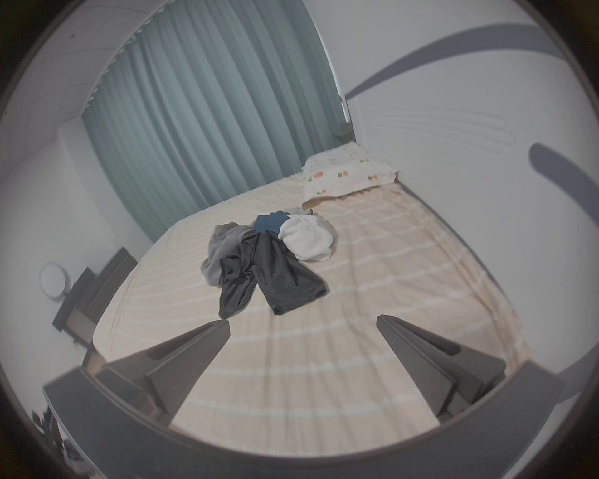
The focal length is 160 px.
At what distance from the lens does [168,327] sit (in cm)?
42.5

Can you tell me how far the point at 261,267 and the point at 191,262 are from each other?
1.681 feet

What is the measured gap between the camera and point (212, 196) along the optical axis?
1.72 meters

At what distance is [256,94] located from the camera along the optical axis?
107.3cm

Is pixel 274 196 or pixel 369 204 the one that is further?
pixel 274 196

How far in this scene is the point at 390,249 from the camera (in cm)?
39.2

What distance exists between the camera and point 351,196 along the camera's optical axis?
657mm

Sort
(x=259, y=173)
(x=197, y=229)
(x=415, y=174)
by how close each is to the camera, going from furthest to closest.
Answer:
1. (x=259, y=173)
2. (x=197, y=229)
3. (x=415, y=174)

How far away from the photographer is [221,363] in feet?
0.97

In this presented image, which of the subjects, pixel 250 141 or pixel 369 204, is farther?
pixel 250 141

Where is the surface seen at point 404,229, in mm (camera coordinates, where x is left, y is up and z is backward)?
(-312, 32, -425)

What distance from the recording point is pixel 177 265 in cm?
74.9

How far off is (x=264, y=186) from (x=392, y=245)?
3.609 feet

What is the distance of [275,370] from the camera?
0.26 metres

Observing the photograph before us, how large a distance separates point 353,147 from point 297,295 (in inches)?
39.35

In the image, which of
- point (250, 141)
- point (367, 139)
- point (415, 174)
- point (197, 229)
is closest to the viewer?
point (415, 174)

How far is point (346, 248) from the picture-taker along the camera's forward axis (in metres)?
0.45

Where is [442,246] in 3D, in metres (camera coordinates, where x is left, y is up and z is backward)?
(-0.362, -0.016, -0.325)

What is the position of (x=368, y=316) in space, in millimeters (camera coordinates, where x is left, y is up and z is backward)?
(-137, -151, -285)

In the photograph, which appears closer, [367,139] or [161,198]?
[367,139]

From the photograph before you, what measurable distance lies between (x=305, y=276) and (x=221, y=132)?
1618 millimetres

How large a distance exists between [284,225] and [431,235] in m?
0.41

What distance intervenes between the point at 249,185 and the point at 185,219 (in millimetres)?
778
